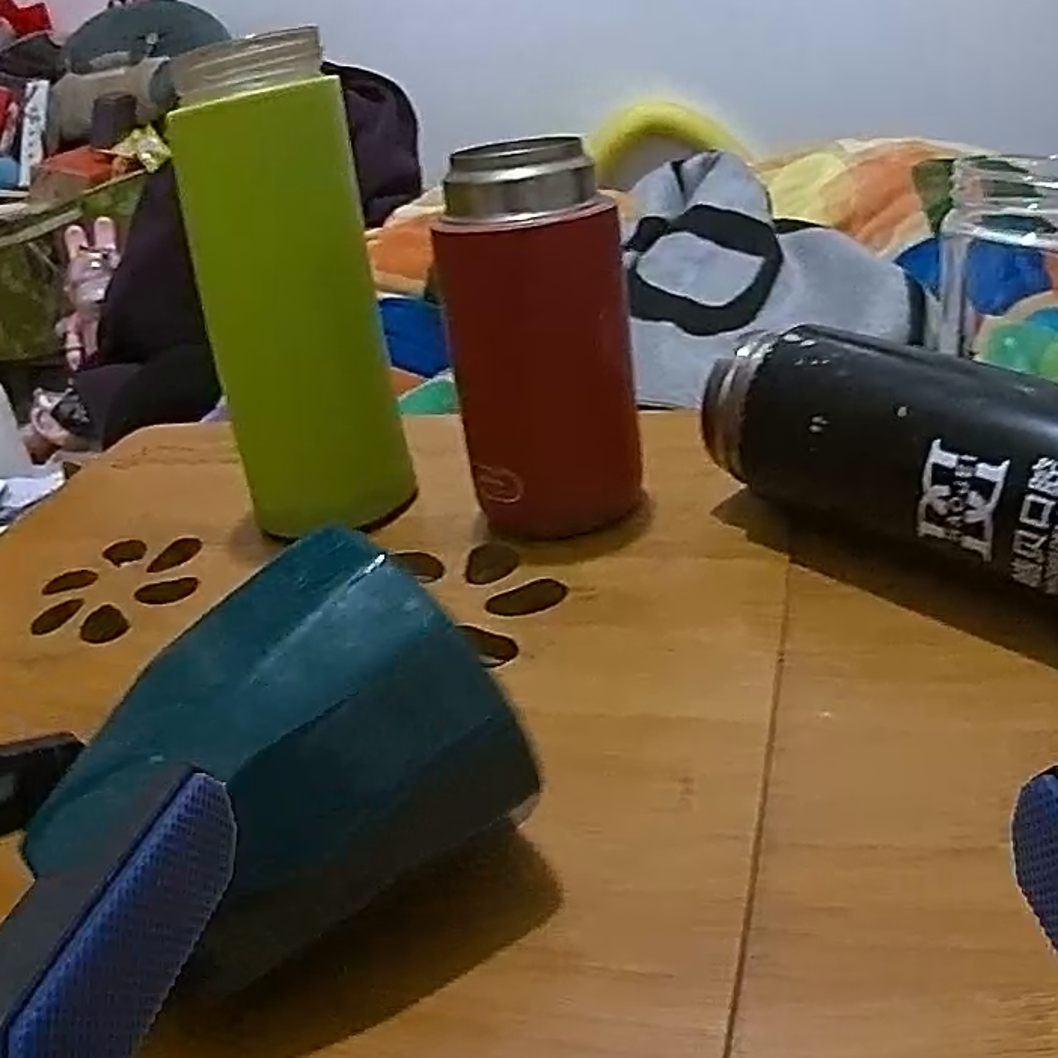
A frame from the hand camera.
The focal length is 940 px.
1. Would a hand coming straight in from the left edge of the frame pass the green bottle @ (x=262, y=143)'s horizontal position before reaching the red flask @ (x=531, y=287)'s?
yes
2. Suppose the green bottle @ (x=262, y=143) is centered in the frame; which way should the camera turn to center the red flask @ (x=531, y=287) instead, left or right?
right
